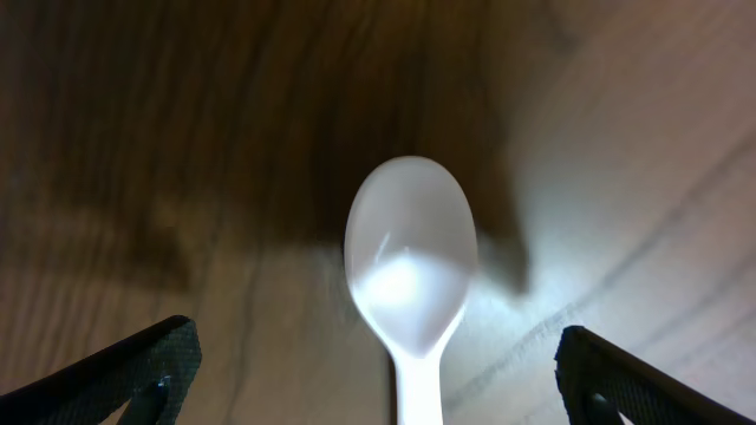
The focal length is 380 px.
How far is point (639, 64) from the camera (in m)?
0.083
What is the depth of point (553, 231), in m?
0.099
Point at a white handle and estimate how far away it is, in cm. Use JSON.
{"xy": [418, 385], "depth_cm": 11.1}
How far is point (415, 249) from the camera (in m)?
0.093
